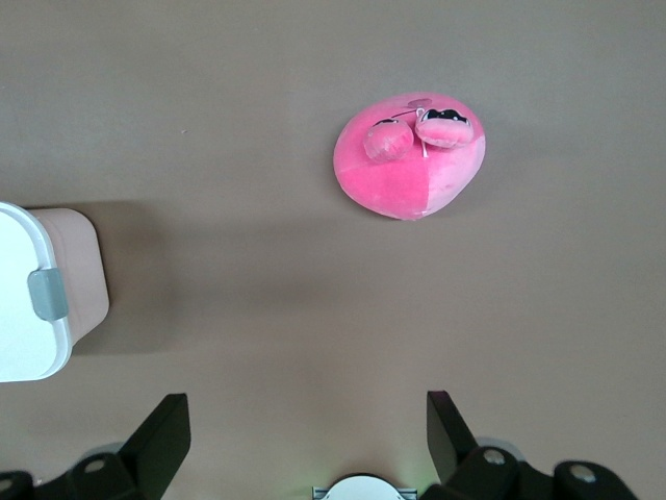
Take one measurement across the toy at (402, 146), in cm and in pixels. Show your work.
Physical span: about 15.2 cm
Opposite edges: (365, 109), (454, 198)
Apparent span = sqrt((454 - 365)^2 + (198 - 109)^2) = 126 px
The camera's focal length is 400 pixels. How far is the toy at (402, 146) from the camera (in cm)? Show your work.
Distance = focal length * physical span / apparent span = 400 * 15.2 / 126 = 48.3 cm
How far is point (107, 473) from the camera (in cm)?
10.0
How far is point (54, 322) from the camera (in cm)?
50.4
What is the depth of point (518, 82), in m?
0.545
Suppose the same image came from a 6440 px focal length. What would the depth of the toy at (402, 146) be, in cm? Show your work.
Distance = focal length * physical span / apparent span = 6440 * 15.2 / 126 = 776.9 cm
